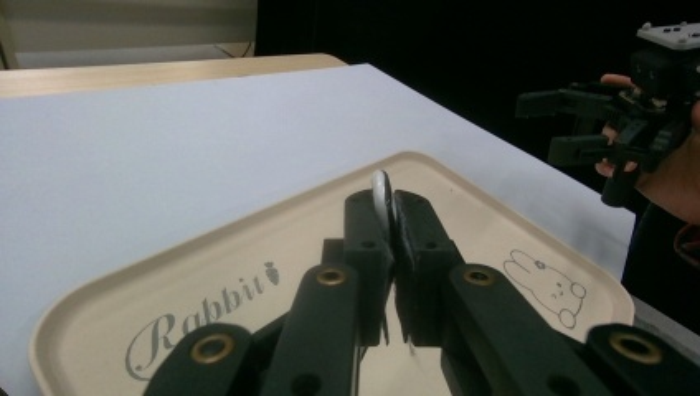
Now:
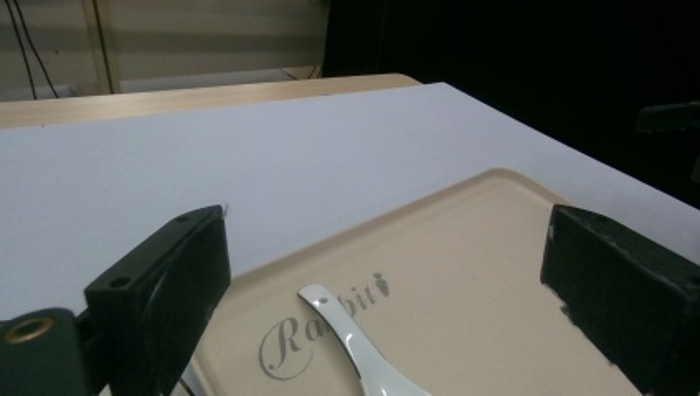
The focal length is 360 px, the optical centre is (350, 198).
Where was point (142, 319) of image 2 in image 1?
on the gripper
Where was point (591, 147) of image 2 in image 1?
[512, 127]
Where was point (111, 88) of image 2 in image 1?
[5, 62]
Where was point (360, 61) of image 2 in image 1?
[295, 39]
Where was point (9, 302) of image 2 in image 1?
out of view
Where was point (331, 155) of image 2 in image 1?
[235, 141]
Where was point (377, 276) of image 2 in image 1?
[268, 265]
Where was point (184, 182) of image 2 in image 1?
[58, 174]
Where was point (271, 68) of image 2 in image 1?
[201, 43]
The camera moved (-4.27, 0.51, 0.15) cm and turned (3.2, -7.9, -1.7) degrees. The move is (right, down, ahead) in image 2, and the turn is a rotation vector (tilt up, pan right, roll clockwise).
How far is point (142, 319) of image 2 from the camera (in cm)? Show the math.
Match in image 1: it moves with the camera, so can't triangulate
Depth by eye ≈ 5.9 cm
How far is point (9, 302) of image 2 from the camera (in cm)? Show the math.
Match in image 1: out of view, so can't triangulate
Depth by eye ≈ 18.5 cm
